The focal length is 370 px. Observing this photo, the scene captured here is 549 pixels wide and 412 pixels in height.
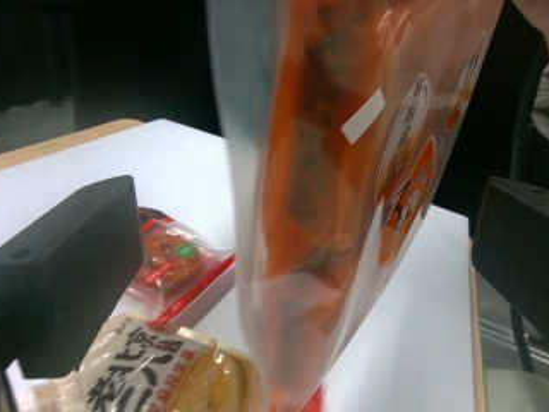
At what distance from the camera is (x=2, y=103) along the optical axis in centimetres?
206.0

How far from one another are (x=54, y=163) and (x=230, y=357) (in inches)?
13.75

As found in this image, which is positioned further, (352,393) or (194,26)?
(194,26)

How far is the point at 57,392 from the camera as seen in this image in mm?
208

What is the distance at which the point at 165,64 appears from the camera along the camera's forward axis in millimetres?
1275

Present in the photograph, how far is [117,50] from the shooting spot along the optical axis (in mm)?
1325

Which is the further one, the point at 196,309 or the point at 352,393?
the point at 196,309

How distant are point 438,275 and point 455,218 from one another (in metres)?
0.149

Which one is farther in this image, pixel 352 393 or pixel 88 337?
pixel 352 393

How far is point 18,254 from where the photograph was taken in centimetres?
6.1

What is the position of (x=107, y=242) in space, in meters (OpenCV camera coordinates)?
(-0.036, 0.008, 0.080)

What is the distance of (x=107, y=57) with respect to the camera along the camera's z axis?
4.371ft

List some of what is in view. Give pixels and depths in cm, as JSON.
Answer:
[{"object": "white table", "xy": [91, 163], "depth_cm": 46.6}]

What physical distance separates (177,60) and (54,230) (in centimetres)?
131.4

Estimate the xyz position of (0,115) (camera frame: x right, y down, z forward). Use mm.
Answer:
(-1512, -499, 2080)

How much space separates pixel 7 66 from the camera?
2.022 meters

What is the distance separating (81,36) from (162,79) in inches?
12.10

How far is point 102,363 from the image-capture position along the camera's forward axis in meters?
0.228
